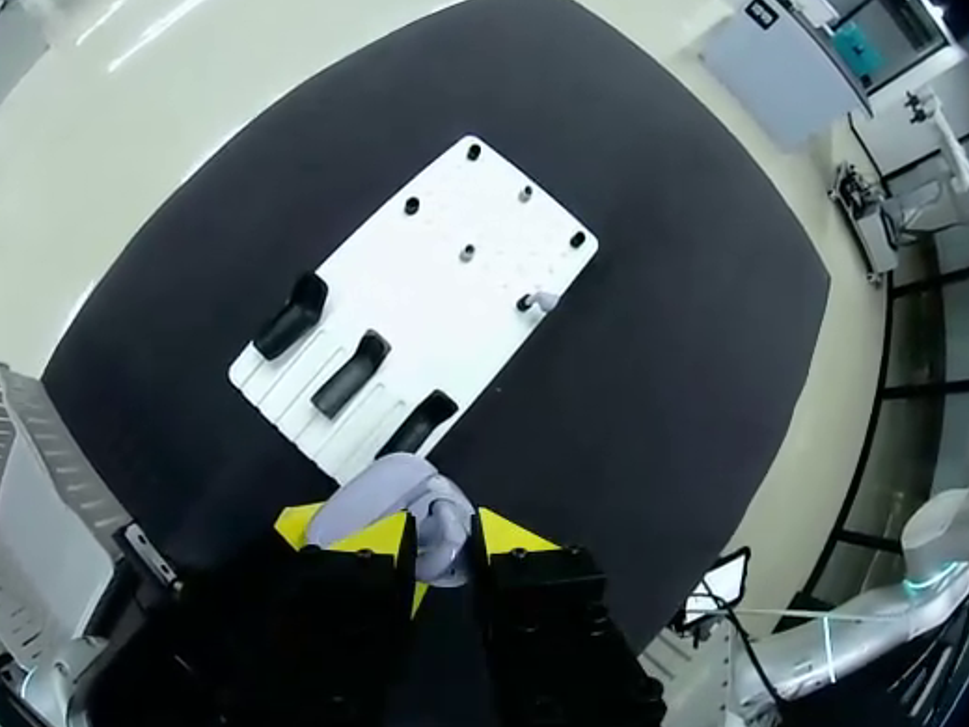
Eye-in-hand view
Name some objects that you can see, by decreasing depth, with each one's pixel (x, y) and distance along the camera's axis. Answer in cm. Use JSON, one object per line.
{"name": "white pegboard", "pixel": [442, 269], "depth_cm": 30.3}
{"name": "black curved plastic part", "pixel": [364, 364], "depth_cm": 26.8}
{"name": "black curved plastic part", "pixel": [438, 407], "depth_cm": 26.2}
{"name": "black curved plastic part", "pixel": [304, 308], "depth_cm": 26.1}

